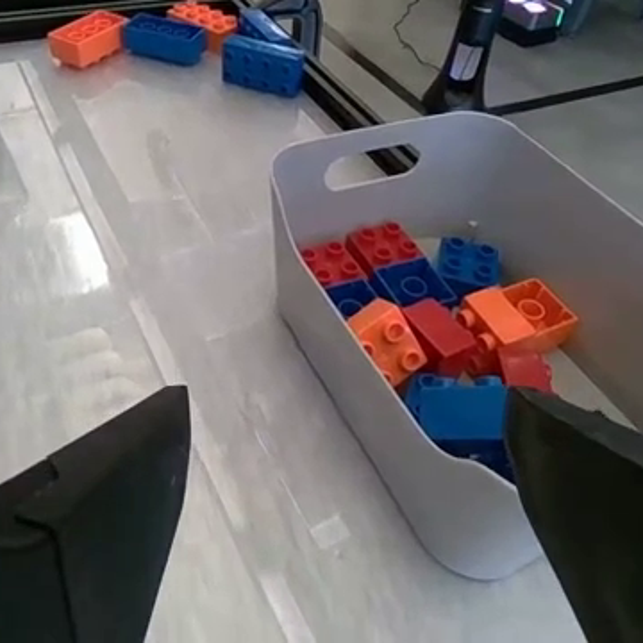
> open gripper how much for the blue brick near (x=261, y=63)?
0.036m or so.
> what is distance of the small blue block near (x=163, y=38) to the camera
About 0.476m from the camera.
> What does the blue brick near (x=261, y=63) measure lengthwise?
Probably 0.064m.
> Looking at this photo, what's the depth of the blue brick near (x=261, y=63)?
Roughly 0.452m.
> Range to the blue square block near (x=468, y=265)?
Maybe 0.309m.
